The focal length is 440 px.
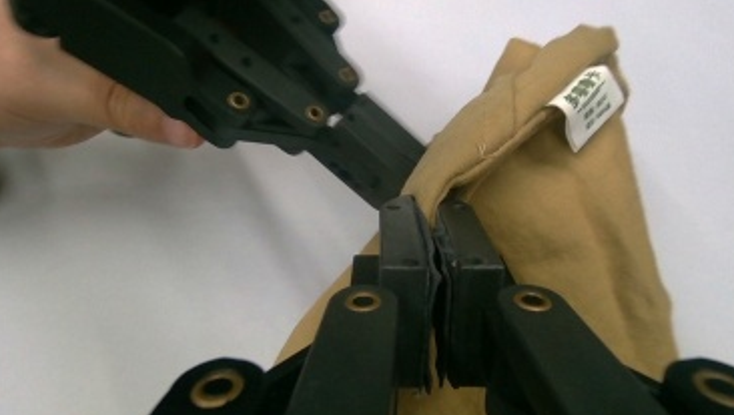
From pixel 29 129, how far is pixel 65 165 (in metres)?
0.100

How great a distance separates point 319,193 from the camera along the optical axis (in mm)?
231

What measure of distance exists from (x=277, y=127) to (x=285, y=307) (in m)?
0.098

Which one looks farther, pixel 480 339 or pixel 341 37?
pixel 341 37

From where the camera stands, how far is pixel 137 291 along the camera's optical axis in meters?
0.215

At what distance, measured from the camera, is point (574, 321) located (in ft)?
0.208

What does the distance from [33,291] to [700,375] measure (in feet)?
0.871

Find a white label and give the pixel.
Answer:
(588, 103)

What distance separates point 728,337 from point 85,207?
317 millimetres

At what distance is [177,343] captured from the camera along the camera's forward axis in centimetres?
20.1

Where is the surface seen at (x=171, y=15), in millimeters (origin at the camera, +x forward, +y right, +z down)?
(125, -55, -55)

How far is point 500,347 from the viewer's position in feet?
0.218

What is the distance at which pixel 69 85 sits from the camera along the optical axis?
0.486 feet

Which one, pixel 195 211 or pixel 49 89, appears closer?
pixel 49 89

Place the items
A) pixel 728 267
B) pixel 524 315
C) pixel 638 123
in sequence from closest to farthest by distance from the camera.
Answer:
pixel 524 315, pixel 728 267, pixel 638 123

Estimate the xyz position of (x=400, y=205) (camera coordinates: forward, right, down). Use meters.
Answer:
(0.098, 0.008, 0.000)

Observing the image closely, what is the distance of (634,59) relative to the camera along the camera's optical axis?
0.836ft

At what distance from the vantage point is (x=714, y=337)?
179 mm
